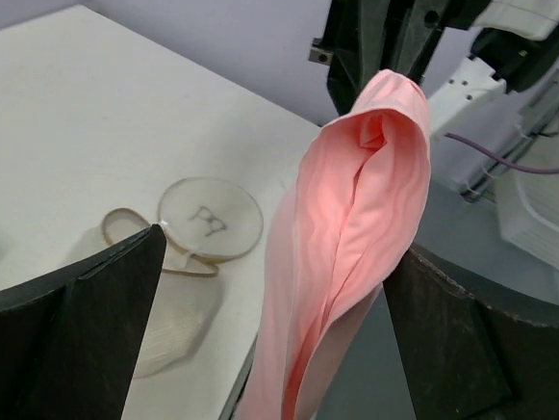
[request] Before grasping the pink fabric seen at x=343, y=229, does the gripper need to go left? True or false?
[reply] False
